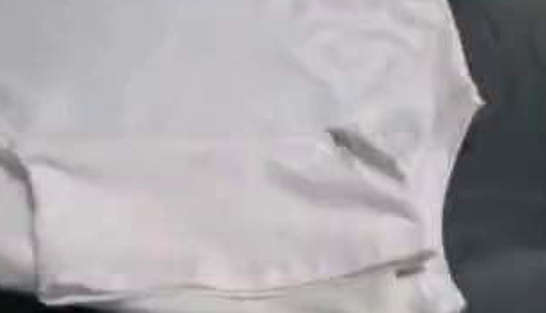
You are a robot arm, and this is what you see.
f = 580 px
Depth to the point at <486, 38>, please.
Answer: 45.2 centimetres.
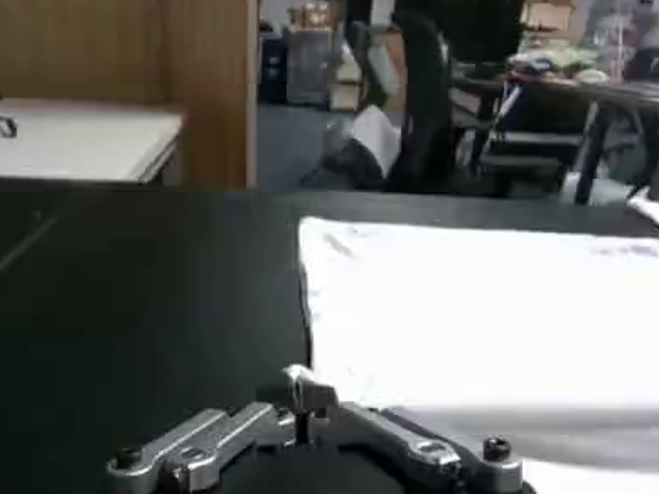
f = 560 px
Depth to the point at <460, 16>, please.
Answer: 230.0 centimetres.
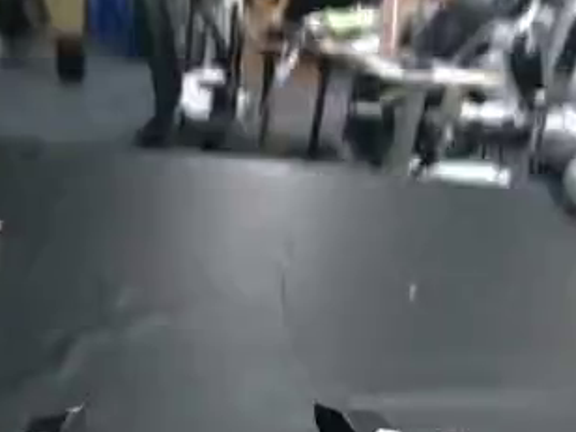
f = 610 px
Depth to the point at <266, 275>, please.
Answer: 50.4 centimetres.
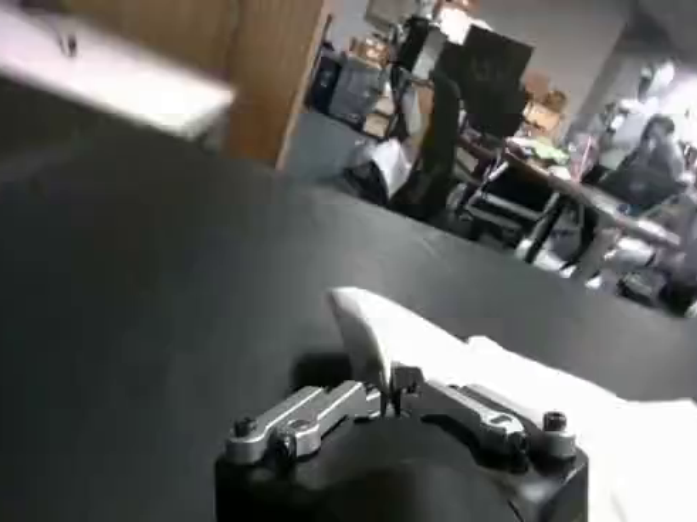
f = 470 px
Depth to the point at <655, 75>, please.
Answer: 279.8 centimetres.
